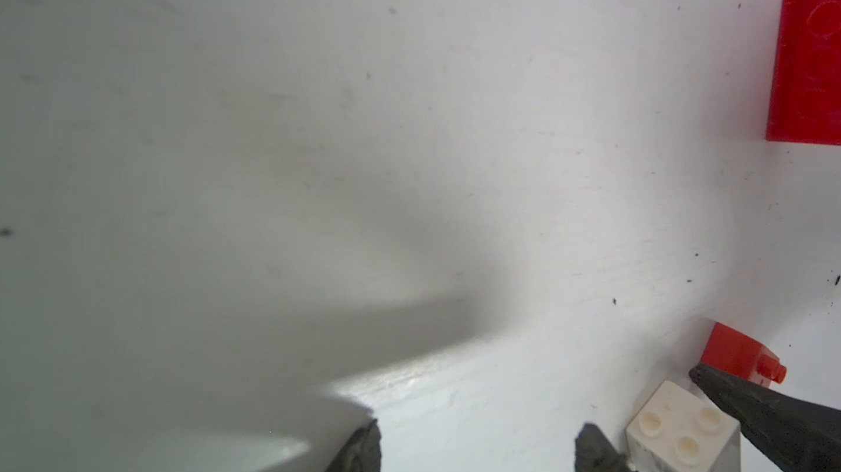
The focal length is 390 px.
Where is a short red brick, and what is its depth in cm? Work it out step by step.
Location: (735, 350)
Endpoints: (707, 342), (786, 374)
Size in pixels = √((786 − 707)² + (374 − 342)²) = 85 px
Physical size ≈ 4.4 cm
Depth = focal length × physical size ÷ size in pixels = 390 × 4.4 ÷ 85 = 20.2 cm
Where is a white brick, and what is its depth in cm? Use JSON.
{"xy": [682, 441], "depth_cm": 16.0}
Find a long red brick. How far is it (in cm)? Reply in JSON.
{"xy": [829, 52], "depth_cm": 16.7}
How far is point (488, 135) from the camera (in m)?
0.096
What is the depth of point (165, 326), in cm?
6.9
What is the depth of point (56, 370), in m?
0.062
